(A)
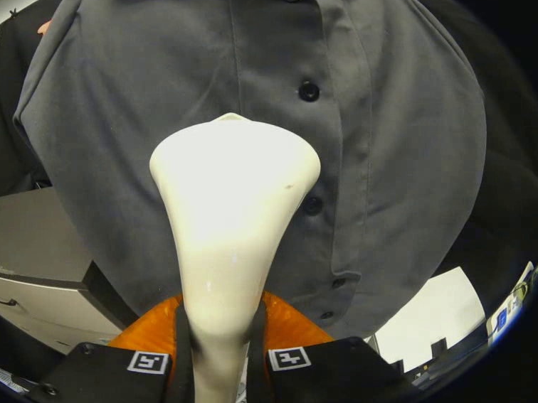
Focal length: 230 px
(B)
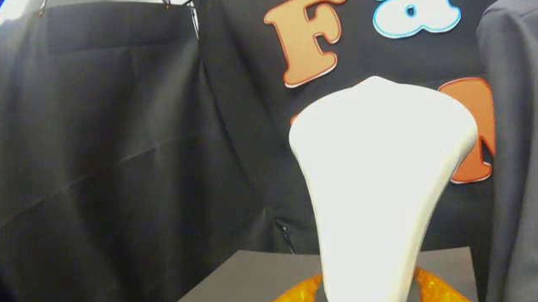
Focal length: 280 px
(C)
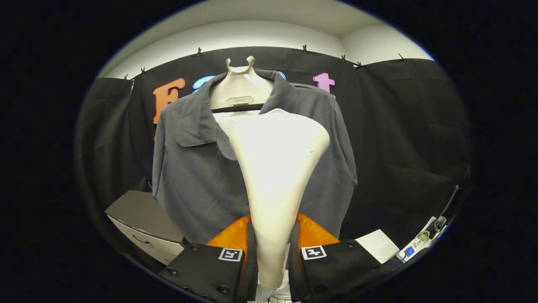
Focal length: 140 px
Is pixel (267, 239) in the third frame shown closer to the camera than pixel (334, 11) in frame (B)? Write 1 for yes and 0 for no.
1
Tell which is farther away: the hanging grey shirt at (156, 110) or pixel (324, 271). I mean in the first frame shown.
Pixel (324, 271).
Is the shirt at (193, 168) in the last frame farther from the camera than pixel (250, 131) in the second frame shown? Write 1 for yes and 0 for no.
0
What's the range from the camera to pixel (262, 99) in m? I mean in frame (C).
0.243 m.
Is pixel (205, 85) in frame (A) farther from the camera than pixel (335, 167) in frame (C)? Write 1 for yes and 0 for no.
0
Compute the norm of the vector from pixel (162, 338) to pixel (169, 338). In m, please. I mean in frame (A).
0.003 m.
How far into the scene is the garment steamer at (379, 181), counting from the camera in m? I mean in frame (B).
0.104 m.
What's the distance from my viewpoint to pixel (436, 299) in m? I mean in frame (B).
0.081 m.
